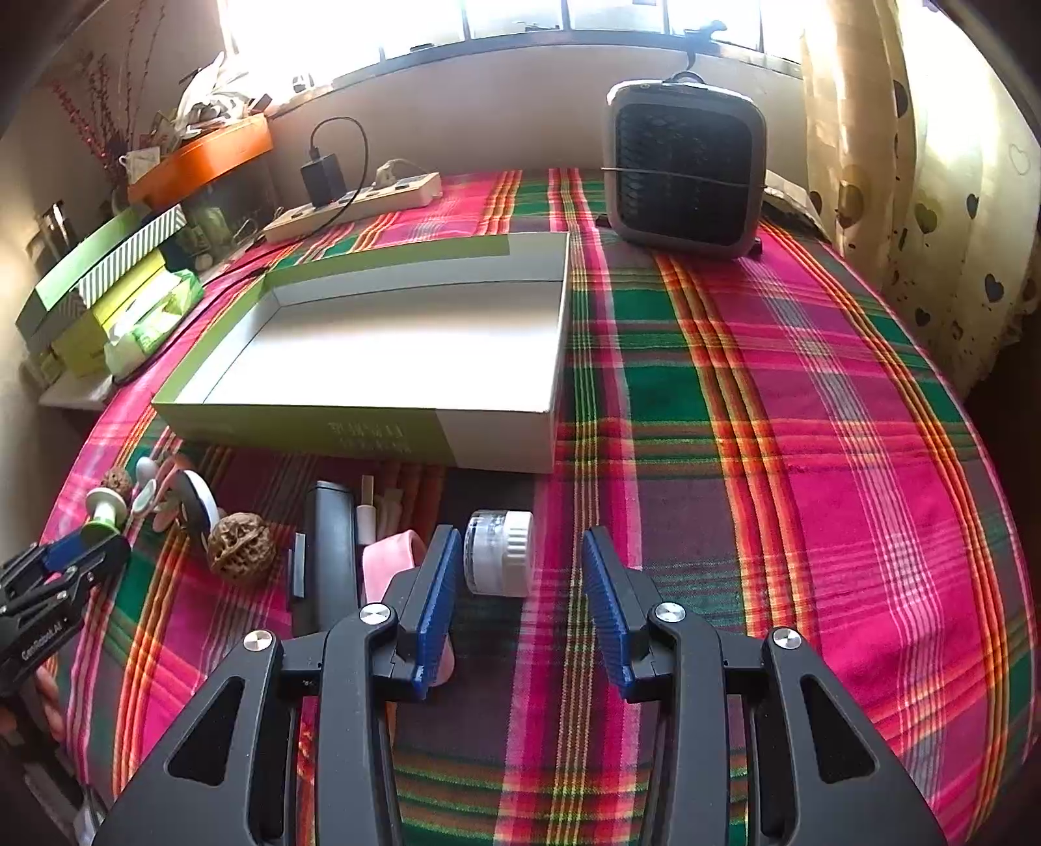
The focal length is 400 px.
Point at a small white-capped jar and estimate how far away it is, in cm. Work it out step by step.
Position in the image: (500, 552)
Opposite edges: (495, 596), (499, 510)
Size in the image = √((499 − 495)² + (596 − 510)²) = 86 px
Actual size ≈ 2.7 cm
Depth = focal length × actual size / size in the image = 400 × 2.7 / 86 = 12.6 cm
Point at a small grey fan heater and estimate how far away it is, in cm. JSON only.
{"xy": [684, 166], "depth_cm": 20.6}
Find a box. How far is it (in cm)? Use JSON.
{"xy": [391, 352], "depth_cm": 21.5}
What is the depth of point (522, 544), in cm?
11.5
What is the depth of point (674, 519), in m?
0.137
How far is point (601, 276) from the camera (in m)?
0.247
